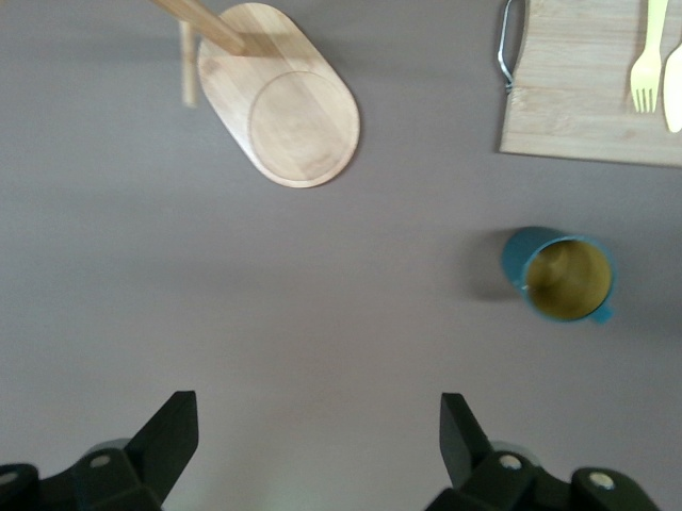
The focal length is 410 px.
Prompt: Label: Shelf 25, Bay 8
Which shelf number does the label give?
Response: Shelf 25

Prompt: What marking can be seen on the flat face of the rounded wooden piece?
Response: A circular outline.

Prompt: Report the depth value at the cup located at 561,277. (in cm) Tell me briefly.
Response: 46.3 cm from the camera.

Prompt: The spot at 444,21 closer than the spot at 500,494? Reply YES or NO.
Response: NO.

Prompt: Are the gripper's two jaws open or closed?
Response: The jaws are open, with a wide gap between them.

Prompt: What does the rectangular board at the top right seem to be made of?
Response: It seems to be made of wood.

